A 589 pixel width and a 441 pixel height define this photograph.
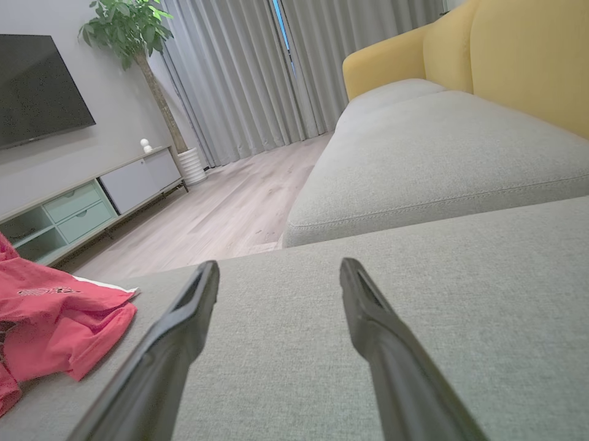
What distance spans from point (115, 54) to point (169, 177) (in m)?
1.347

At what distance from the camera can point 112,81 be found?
285.3cm

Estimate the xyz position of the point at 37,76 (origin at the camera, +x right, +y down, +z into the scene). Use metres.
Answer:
(-1.869, -1.053, 2.113)

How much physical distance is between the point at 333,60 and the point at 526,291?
350.3 cm

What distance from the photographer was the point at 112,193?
2218 mm

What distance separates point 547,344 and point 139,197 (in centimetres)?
269.9

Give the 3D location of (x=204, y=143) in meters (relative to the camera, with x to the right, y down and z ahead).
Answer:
(-1.170, -0.988, 3.926)

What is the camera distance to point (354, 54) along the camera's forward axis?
8.323 ft

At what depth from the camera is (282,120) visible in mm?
3634

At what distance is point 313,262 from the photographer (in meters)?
0.352

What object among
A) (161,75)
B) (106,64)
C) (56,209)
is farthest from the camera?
(161,75)

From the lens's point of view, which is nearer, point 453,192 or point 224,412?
point 224,412

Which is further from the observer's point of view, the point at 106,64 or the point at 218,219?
the point at 106,64

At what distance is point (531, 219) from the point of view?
0.313m

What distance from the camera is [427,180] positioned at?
0.538 m

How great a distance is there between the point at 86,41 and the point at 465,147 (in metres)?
3.336

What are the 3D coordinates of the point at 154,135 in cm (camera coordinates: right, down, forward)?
(-150.9, -91.9, 324.0)

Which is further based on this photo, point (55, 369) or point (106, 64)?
point (106, 64)

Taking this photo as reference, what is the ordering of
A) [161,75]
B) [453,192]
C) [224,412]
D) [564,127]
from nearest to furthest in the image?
[224,412], [453,192], [564,127], [161,75]

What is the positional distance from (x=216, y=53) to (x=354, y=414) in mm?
3966

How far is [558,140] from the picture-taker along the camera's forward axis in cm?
53.2

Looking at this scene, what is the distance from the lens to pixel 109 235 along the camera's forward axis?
2.387m

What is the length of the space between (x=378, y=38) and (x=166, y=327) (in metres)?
3.627
